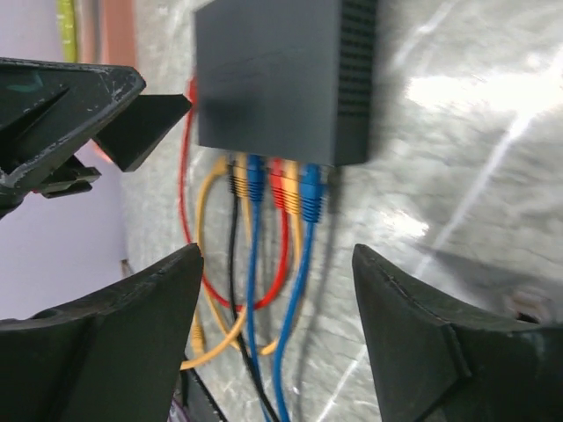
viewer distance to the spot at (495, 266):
13cm
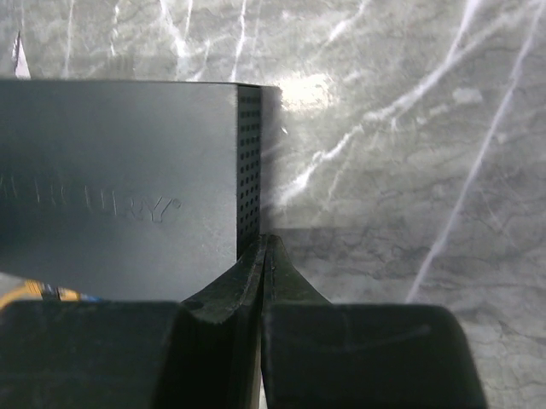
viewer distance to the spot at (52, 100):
14cm
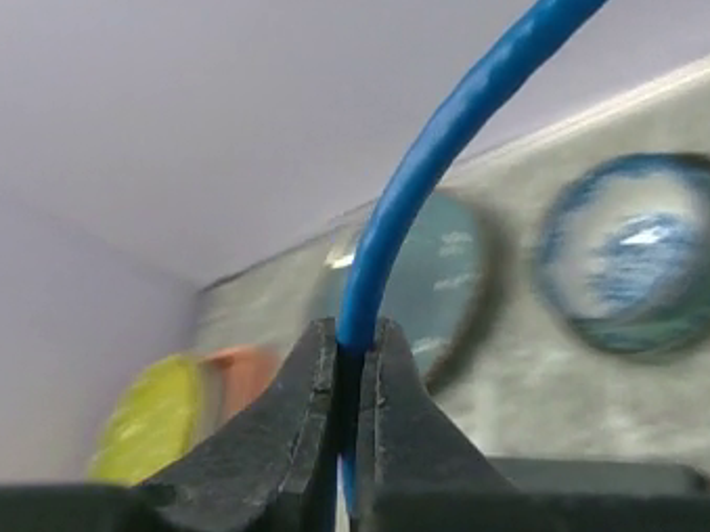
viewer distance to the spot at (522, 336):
60cm
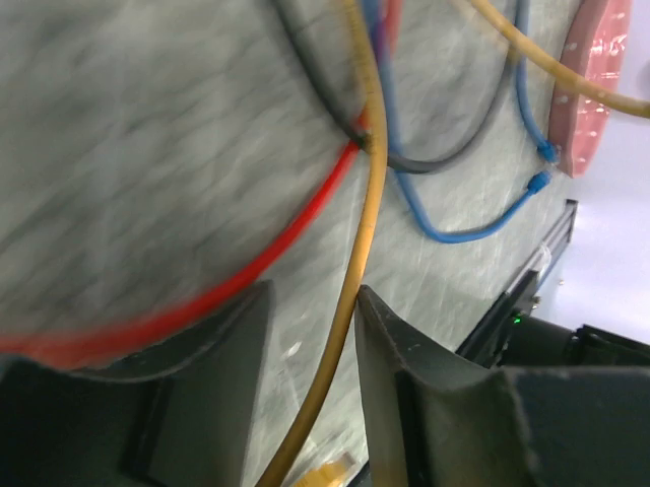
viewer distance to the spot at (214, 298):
14cm
